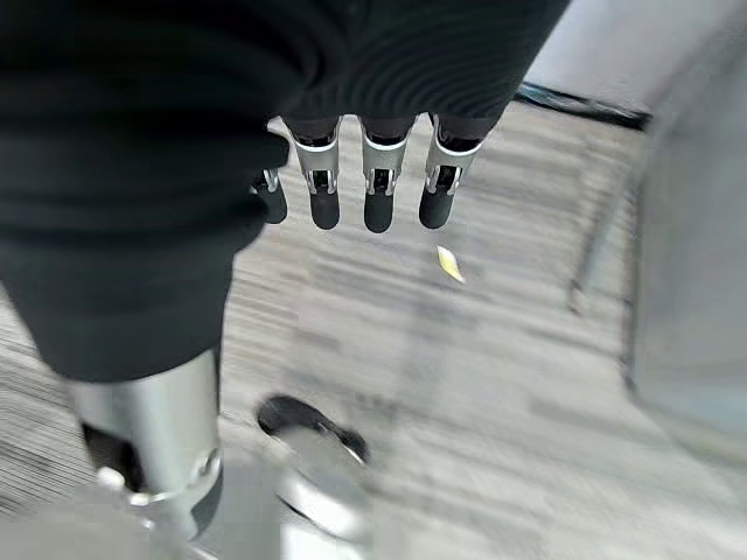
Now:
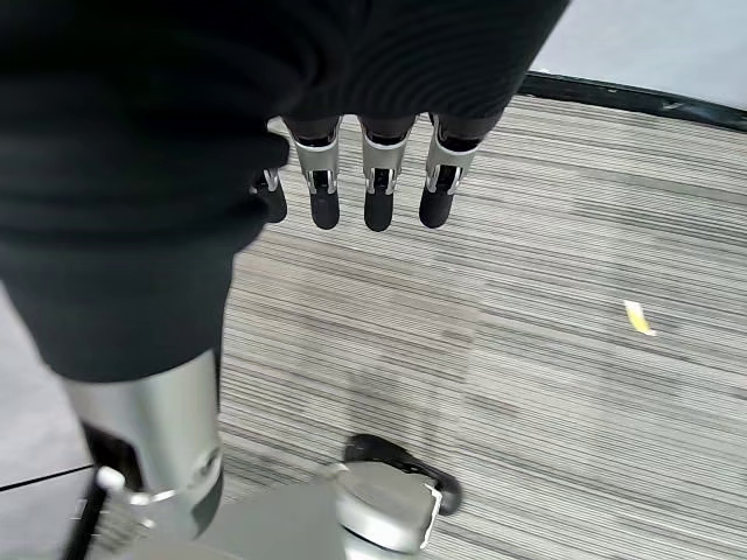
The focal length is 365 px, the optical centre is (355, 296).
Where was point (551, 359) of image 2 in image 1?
[372, 298]
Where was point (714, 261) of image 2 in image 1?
[518, 217]
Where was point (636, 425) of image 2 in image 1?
[439, 355]
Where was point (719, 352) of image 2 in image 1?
[514, 294]
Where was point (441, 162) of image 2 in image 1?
on the gripper
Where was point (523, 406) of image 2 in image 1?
[344, 340]
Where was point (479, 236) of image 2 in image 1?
hidden
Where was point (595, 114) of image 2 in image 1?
hidden
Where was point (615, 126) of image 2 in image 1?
hidden
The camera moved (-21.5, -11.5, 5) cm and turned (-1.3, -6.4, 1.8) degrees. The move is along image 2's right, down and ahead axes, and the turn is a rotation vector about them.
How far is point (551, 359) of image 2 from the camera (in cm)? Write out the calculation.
Match in image 1: (372, 298)
Lens distortion: small
With the camera's turn undone = (372, 298) rotated by (1.3, 6.4, -1.8) degrees = (413, 288)
Shift in x = 413 - 551 = -138 px
Pixels from centre = 413 - 355 = 58 px
Depth = (focal length * move right - pixels from centre * move ahead) / shift = (365 * (-21.5) - 58 * 5) / (-138) = (-7847.5 - 290) / (-138) = -8137.5 / (-138) = 59.0 cm
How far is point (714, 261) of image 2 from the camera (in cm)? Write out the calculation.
Match in image 1: (518, 217)
Lens distortion: small
With the camera's turn undone = (518, 217) rotated by (1.3, 6.4, -1.8) degrees = (568, 197)
Shift in x = 568 - 714 = -146 px
Pixels from centre = 568 - 355 = 213 px
Depth = (focal length * move right - pixels from centre * move ahead) / shift = (365 * (-21.5) - 213 * 5) / (-146) = (-7847.5 - 1065) / (-146) = -8912.5 / (-146) = 61.0 cm
